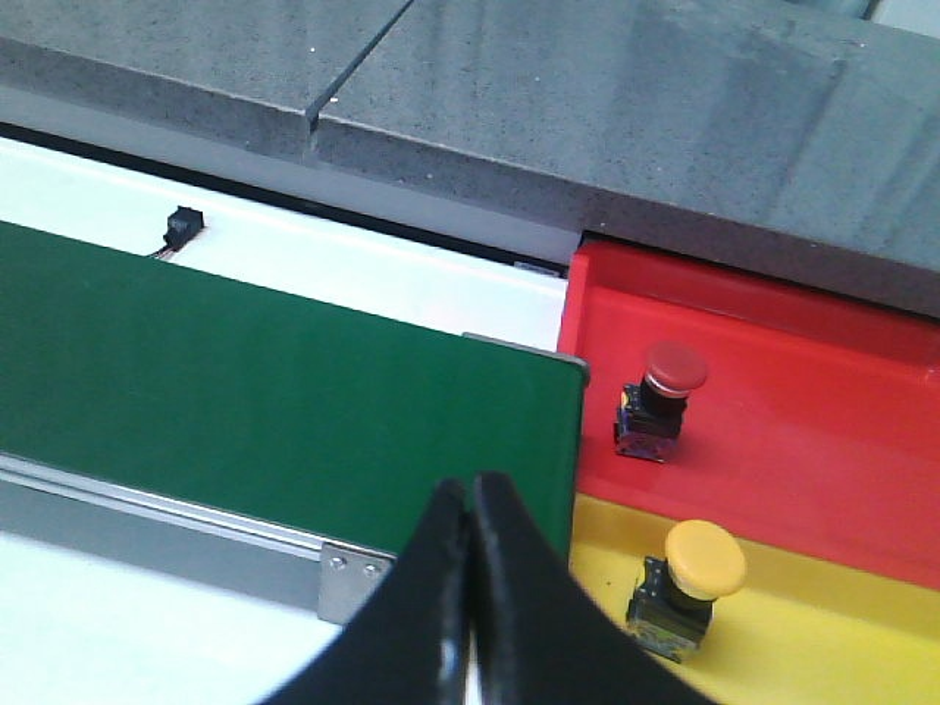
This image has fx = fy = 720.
Question: Hey, quick one: is the red tray @ (808, 451) or the yellow button @ (707, 561) farther from the gripper's fingertips? Format: JSON
Answer: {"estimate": "red tray"}

Question: The spot occupied by the yellow button @ (707, 561) is where the yellow tray @ (814, 630) needs to end up; what move in the camera's left/right, up/down and forward/back directions gets it there? In centimetres, please. Use signs: + is right and down and forward. Format: JSON
Answer: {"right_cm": -8.0, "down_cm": -5.8, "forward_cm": -6.4}

